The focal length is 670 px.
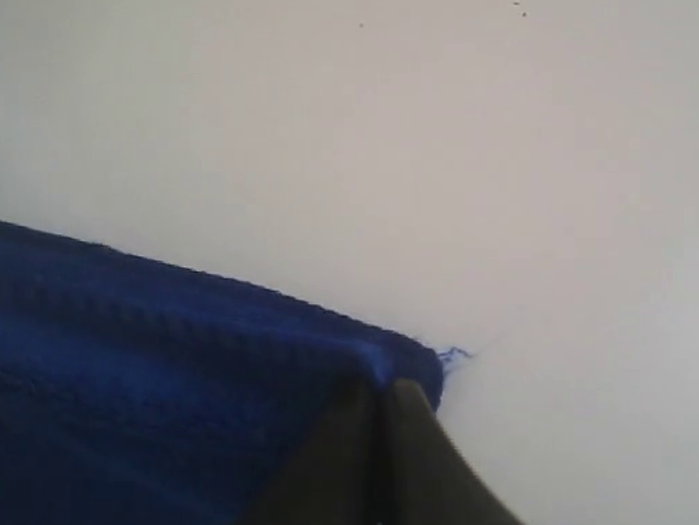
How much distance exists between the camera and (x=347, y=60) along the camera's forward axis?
0.830 ft

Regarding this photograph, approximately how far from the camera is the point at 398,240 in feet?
0.71

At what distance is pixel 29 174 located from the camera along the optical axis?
0.24 m

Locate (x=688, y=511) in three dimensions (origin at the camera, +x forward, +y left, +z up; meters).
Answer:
(0.177, -0.089, -0.065)

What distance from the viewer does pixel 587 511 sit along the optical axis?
0.584 feet

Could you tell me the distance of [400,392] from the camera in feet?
0.36

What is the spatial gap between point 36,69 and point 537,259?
19.6 centimetres

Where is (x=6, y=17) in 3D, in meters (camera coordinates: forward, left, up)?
(0.272, 0.135, 0.097)

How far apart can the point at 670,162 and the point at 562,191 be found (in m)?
0.04

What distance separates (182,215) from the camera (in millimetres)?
226

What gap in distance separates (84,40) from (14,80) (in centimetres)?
2.9

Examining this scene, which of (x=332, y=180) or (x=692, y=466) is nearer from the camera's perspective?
(x=692, y=466)

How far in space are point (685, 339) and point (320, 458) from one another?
15.0 centimetres

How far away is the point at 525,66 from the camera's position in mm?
247

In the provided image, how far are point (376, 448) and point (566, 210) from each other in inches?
5.71

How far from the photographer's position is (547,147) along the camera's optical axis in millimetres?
231

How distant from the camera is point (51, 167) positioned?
23.8 centimetres

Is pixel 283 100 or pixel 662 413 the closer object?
pixel 662 413

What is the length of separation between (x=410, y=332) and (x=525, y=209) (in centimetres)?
5.8

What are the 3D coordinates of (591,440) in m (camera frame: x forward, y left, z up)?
(0.186, -0.067, -0.049)
